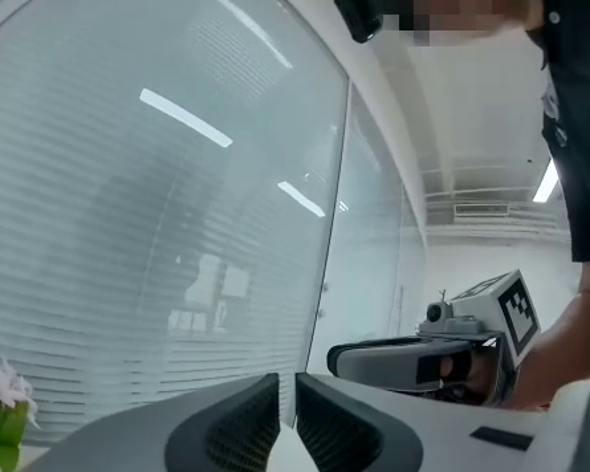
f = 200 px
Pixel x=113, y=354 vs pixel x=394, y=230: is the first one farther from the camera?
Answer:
No
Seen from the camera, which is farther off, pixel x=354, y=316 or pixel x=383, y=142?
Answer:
Pixel x=383, y=142
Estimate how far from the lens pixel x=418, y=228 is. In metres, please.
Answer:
2.36 metres
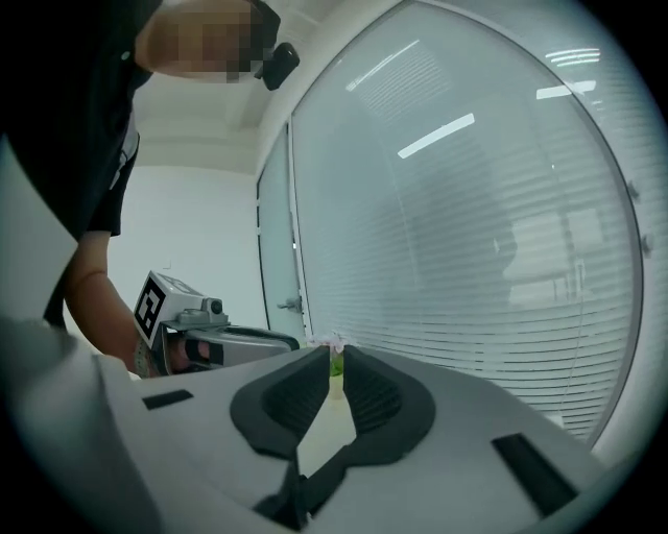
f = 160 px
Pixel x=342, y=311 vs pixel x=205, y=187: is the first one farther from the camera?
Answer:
No
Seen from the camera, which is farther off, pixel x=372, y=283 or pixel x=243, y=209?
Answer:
Pixel x=243, y=209
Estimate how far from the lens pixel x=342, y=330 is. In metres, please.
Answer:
0.60 metres
